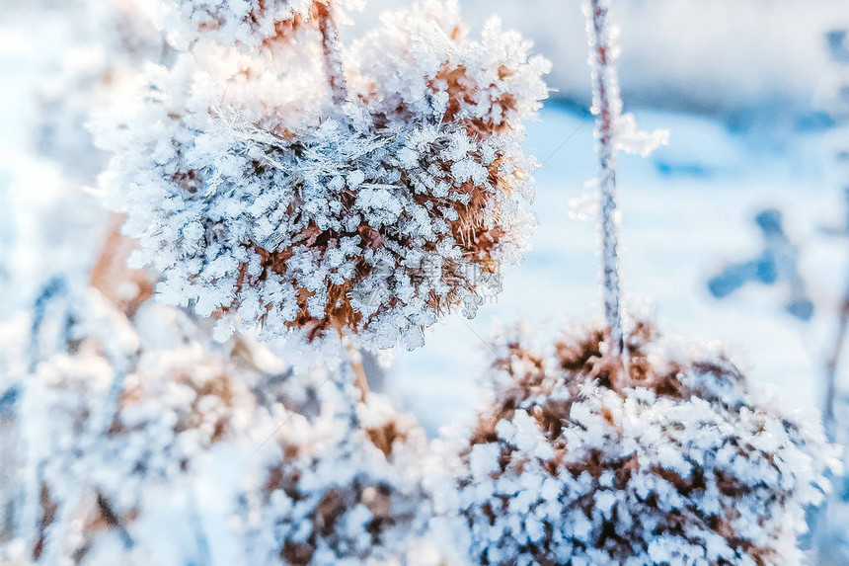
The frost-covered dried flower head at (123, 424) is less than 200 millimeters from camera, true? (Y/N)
Y
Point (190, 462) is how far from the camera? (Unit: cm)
8.2 centimeters, roughly.
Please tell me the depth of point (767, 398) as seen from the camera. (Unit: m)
0.054 meters, roughly.
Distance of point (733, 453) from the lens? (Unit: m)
It's about 0.050 meters away.
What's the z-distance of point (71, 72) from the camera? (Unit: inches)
Estimated at 3.4 inches.
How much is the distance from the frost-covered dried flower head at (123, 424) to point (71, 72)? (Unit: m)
I get 0.058 meters.
